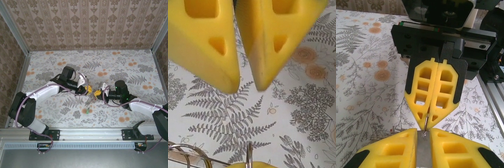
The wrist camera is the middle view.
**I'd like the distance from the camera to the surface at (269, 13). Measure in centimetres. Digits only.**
8.0

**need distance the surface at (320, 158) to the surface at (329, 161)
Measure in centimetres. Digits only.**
0.9

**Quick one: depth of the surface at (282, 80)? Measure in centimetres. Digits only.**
31.7

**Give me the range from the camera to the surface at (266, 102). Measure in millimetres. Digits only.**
291

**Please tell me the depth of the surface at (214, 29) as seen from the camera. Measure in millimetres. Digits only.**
74

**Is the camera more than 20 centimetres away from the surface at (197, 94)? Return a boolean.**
True

